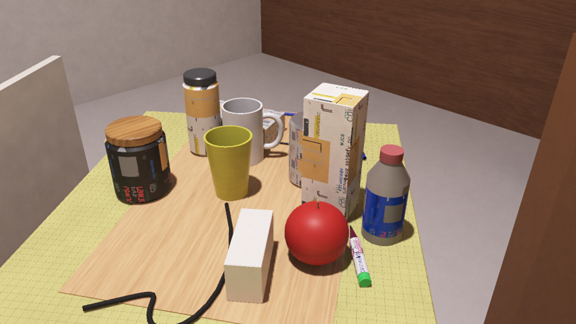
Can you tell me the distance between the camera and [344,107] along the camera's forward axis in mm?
595

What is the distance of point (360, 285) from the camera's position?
1.885 ft

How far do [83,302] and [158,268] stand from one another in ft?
0.307

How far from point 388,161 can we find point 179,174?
377 mm

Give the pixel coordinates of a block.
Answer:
[249,256]

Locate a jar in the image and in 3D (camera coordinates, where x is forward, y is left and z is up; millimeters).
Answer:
[138,159], at (683, 218, 4)

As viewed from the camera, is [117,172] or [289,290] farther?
[117,172]

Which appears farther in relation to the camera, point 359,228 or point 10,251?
point 10,251

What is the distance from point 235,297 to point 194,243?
0.124m

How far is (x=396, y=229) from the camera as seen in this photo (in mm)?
634

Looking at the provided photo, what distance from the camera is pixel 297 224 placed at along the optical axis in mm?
576

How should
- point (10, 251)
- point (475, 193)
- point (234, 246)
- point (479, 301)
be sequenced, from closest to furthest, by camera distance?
point (234, 246)
point (10, 251)
point (479, 301)
point (475, 193)

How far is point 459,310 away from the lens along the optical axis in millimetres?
1663

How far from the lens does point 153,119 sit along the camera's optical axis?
28.48 inches

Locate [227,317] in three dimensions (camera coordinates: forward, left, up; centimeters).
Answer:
(53.3, 6.9, -17.7)

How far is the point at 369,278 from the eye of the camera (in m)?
0.573

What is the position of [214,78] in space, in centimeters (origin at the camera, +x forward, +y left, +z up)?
(79.9, 12.6, 14.2)

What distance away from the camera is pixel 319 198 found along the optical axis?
2.234 ft

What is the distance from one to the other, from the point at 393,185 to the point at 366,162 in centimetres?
24.7
